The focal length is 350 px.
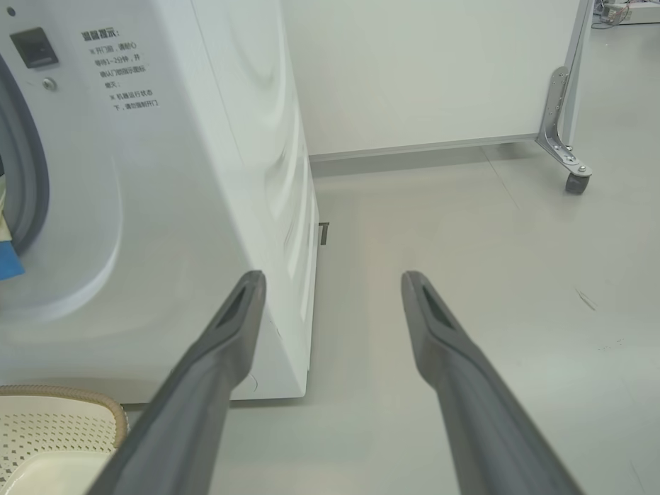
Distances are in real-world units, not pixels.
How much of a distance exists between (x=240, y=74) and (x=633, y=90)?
4.927 ft

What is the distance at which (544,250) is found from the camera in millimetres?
669

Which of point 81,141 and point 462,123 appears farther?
point 462,123

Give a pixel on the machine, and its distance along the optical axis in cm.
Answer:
(185,173), 24.7 cm

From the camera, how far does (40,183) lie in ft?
0.886

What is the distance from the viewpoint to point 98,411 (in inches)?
14.53

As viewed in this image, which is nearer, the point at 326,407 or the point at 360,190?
the point at 326,407

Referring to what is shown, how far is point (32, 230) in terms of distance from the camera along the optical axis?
0.978 feet

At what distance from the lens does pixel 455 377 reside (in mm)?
74

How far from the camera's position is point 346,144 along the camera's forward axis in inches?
35.39

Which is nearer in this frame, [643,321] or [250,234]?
[250,234]

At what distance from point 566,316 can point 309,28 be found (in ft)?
2.386

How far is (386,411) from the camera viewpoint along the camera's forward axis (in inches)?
18.18

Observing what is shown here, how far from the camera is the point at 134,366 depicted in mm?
405

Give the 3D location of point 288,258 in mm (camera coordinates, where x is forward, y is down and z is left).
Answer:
(459, 15, 56)

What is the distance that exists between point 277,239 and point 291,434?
10.57 inches

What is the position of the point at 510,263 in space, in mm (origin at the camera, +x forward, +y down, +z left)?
(654, 29, -336)

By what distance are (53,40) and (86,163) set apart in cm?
8.2

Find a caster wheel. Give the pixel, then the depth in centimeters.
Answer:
(573,181), 78.7 centimeters
